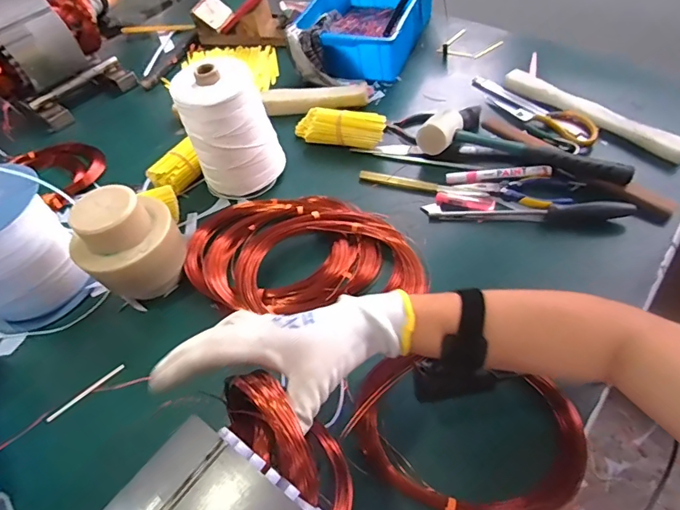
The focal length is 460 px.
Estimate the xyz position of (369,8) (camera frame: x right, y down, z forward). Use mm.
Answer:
(69, -550, 1018)

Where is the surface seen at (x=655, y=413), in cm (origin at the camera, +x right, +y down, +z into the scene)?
(23.3, 11.7, 31.7)

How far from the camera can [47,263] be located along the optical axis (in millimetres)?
596

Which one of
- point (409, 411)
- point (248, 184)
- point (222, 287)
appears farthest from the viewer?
point (248, 184)

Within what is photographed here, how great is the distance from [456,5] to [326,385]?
67.97 inches

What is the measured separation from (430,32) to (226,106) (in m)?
0.547

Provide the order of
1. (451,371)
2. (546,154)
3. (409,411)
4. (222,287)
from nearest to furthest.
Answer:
(451,371), (409,411), (222,287), (546,154)

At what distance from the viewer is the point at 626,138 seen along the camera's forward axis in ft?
2.117

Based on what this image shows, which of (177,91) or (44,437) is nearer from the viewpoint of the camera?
(44,437)

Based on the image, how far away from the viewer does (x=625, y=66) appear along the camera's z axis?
2.489ft

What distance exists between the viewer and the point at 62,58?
0.859 metres

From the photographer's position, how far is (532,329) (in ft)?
1.136

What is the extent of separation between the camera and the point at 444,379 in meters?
0.396

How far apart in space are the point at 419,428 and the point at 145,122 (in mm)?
741

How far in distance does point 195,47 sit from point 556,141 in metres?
0.755

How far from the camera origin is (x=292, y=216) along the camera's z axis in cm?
61.9

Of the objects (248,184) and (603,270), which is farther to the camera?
(248,184)

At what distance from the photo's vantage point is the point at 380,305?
0.355 m

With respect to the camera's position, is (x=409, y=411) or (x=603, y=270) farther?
(x=603, y=270)

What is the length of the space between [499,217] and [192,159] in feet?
1.481

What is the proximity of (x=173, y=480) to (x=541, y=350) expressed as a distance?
271 millimetres

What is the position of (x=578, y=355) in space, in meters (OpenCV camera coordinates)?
(0.187, 0.079, 0.343)

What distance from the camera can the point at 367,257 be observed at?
58.6cm
